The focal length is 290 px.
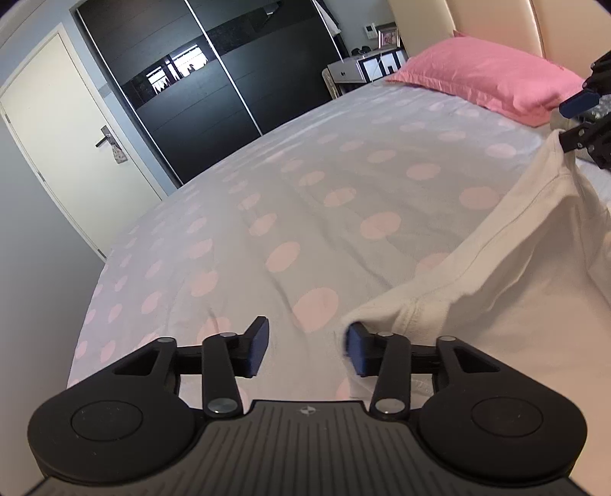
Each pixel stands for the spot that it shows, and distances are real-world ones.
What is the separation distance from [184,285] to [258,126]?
1849 millimetres

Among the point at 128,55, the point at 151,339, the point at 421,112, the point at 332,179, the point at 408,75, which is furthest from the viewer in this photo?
the point at 128,55

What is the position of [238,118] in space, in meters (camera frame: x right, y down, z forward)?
(-0.530, -1.065, 1.984)

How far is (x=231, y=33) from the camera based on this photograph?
159.9 cm

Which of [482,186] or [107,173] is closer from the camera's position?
[482,186]

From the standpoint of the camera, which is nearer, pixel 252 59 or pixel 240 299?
pixel 240 299

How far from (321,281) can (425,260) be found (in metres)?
0.152

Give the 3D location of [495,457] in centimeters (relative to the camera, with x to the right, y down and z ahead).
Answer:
(3.7, 4.0, 3.6)

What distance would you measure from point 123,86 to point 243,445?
239.9cm

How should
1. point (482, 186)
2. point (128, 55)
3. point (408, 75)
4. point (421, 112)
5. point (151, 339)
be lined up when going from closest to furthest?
point (482, 186), point (151, 339), point (421, 112), point (408, 75), point (128, 55)

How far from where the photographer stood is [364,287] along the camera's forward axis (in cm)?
37.5

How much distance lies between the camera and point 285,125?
4.039 ft

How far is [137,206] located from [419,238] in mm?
2234

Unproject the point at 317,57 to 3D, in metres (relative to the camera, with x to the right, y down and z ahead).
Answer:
(0.085, -1.604, 1.899)

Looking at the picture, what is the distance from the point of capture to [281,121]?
2099mm

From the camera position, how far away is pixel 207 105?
1848 mm

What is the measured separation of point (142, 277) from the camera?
0.717 metres

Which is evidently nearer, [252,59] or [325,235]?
[325,235]

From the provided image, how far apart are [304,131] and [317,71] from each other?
1.382 m

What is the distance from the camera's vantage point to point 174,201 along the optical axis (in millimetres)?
1117

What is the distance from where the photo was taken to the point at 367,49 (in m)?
1.564

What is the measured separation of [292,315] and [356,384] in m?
0.152

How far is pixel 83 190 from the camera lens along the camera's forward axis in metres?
1.725
